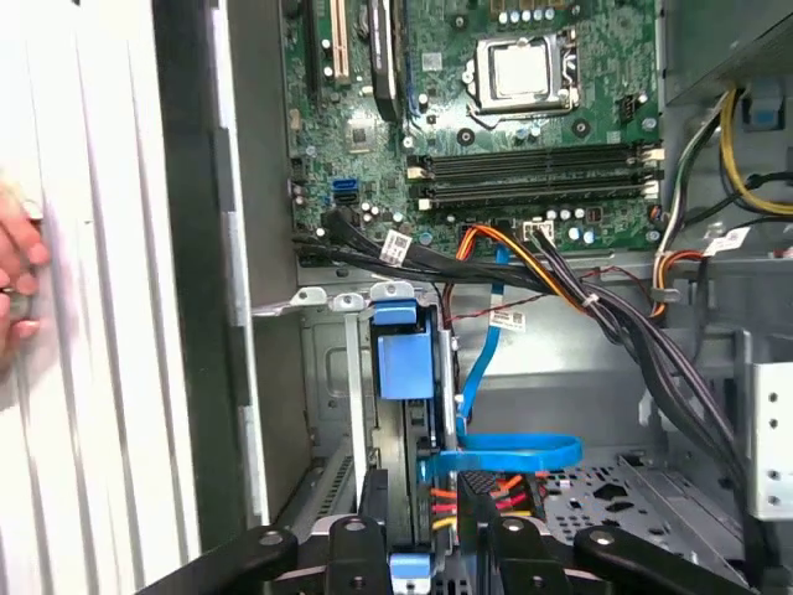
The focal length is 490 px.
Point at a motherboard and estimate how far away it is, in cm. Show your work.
Position in the image: (444, 117)
Opposite edges: (288, 127), (659, 127)
Apparent size = 659 - 288 = 371 px
Actual size ≈ 24.6 cm
Depth = focal length * actual size / apparent size = 490 * 24.6 / 371 = 32.5 cm
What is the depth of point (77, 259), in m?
0.377
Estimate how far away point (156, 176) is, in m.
0.367
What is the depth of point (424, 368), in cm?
19.9
